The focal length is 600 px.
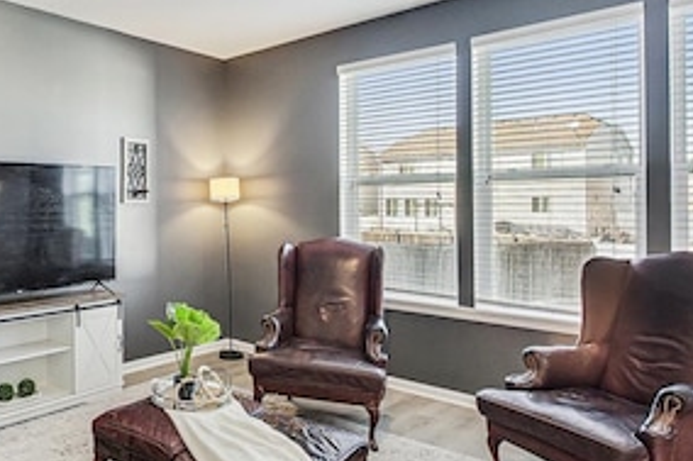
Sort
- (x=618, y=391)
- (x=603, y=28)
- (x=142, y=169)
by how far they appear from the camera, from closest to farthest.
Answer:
1. (x=618, y=391)
2. (x=603, y=28)
3. (x=142, y=169)

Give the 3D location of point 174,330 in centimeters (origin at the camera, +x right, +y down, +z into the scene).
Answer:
(-81, 46, 269)

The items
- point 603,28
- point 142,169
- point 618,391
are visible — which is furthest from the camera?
point 142,169

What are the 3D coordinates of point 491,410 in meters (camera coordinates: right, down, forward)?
(0.63, 0.85, 3.16)

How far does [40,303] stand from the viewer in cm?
369

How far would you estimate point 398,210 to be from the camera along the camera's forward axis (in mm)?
4780

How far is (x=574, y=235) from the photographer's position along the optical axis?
415 centimetres

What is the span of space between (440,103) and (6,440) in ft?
11.8

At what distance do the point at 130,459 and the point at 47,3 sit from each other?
123 inches

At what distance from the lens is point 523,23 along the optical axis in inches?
164

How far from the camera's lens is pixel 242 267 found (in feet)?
18.0

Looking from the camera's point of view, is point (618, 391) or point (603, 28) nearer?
point (618, 391)

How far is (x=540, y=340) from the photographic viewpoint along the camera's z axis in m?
4.16

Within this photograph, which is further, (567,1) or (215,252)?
(215,252)

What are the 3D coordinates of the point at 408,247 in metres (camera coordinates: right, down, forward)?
(0.39, 0.11, 4.77)

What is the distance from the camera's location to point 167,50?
4.94 meters

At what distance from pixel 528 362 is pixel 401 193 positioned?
1.75m

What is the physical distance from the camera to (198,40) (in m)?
4.91

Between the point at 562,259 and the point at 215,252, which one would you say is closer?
the point at 562,259

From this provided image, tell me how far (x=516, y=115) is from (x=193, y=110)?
8.62 feet

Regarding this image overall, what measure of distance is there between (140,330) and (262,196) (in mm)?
1588

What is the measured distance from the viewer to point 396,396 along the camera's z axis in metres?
4.46

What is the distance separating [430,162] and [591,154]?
1010 mm
